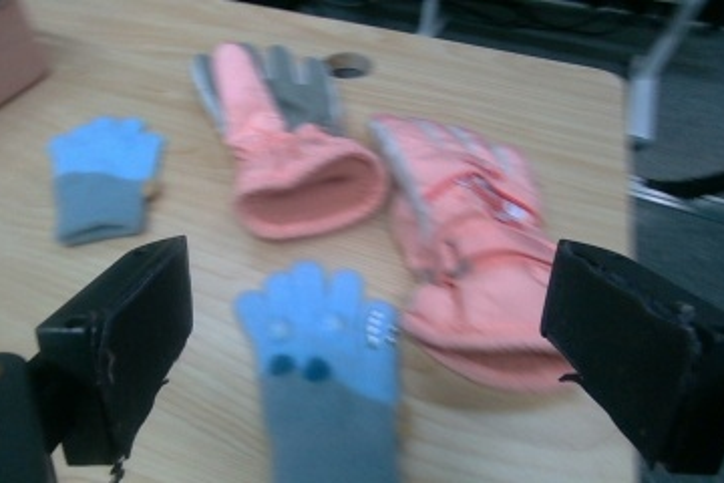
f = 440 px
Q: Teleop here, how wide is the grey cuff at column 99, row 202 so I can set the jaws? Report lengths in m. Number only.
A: 0.058
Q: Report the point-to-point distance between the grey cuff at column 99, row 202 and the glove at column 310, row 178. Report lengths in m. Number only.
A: 0.147
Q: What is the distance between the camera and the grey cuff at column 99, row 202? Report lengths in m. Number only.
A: 0.292
